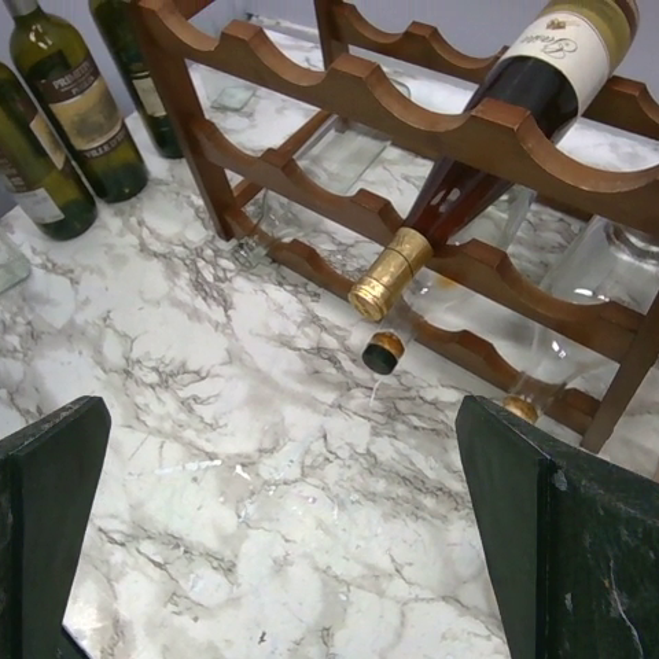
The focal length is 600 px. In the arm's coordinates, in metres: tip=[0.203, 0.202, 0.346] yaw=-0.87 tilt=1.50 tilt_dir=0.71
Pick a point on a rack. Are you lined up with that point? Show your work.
Rack: pixel (503, 143)
Spot straight below the gripper: (379, 636)
Error right in the image ≈ 0.096 m
Error up in the image ≈ 0.188 m
Image right, in the arm's axes = (cos(yaw), sin(yaw)) = (cos(-0.87), sin(-0.87)) = (0.645, -0.764)
Image up, in the arm's axes = (-sin(yaw), cos(yaw)) = (0.764, 0.645)
Move = error right * image right + error up * image up = 0.096 * (0.645, -0.764) + 0.188 * (0.764, 0.645) = (0.206, 0.048) m
Target = tip + move = (0.203, 0.202) + (0.206, 0.048) = (0.409, 0.250) m
Length of the move = sqrt(0.206^2 + 0.048^2) = 0.212 m
Lined up (within 0.02 m)? 0.212 >= 0.02, so no
